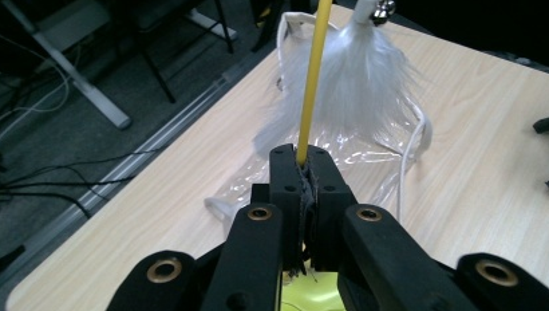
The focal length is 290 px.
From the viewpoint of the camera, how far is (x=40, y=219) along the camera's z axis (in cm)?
119.2

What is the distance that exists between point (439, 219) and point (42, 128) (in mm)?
1794

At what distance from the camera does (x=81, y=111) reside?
1.493 m

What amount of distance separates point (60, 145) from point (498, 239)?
5.500 ft

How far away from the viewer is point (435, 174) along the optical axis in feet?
1.379

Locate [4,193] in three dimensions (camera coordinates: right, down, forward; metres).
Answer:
(-1.208, 0.171, 1.281)

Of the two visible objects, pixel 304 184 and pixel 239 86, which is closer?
pixel 304 184

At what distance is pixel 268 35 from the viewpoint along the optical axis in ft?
4.863

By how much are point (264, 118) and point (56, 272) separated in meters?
0.391

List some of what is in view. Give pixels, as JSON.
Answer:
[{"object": "feather", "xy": [363, 94]}, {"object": "yellow wire", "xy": [312, 67]}]

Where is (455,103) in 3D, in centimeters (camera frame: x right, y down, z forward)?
(30.0, -8.5, 48.1)

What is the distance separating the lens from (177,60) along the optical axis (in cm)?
159.8

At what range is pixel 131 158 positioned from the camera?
1.294 m

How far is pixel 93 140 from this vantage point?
4.539 feet

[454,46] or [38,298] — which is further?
[454,46]

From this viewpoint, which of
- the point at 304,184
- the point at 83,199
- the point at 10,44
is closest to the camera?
the point at 304,184

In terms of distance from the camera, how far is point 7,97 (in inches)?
63.82

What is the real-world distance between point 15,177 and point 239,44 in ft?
4.137
